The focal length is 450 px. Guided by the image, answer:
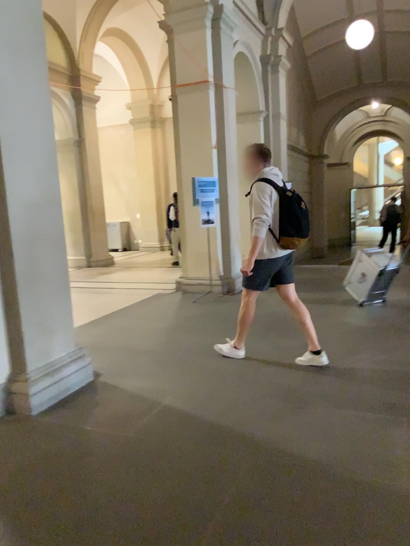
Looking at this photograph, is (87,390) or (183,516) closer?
(183,516)

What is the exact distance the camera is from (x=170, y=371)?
390 centimetres

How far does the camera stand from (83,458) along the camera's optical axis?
8.52 ft

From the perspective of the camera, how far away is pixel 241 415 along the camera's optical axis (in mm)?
3012

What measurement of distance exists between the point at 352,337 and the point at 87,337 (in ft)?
9.08

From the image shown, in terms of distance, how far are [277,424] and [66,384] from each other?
1.65m

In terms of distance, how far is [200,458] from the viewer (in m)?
2.54

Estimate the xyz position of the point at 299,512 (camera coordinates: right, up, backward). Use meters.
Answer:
(0.42, -1.09, -2.06)

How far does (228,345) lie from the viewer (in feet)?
13.9

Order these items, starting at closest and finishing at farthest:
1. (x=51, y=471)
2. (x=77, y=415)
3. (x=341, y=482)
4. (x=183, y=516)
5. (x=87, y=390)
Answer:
(x=183, y=516)
(x=341, y=482)
(x=51, y=471)
(x=77, y=415)
(x=87, y=390)

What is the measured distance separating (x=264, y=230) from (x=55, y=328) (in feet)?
6.06

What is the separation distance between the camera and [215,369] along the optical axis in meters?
3.90

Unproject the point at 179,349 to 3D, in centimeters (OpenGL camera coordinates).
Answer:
(-26, -77, -445)

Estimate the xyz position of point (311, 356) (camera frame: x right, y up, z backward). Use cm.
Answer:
(90, -72, -384)

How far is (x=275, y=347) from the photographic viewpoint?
14.4 ft

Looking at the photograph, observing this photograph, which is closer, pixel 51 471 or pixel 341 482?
pixel 341 482

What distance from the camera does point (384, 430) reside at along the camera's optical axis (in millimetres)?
2717

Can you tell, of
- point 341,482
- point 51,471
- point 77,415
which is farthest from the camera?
point 77,415

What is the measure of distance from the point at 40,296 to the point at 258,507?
2.17m

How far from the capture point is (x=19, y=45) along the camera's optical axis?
10.4 feet

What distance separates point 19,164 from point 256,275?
6.71 feet

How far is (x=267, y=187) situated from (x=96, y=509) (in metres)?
2.60
